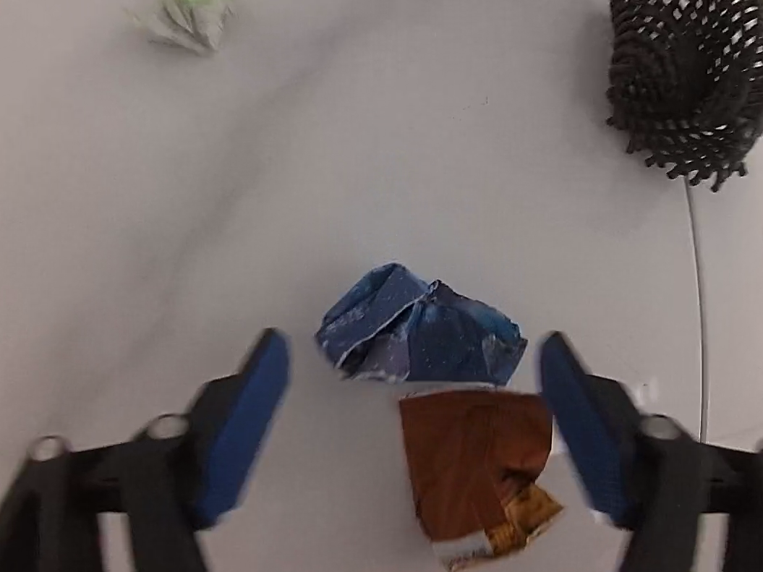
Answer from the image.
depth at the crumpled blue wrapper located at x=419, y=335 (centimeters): 12.0
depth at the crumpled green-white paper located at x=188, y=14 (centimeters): 16.8
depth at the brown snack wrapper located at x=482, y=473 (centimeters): 12.5
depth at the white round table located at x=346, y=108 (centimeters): 17.0
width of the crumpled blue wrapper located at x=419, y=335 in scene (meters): 0.031
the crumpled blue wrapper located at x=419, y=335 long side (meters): 0.057
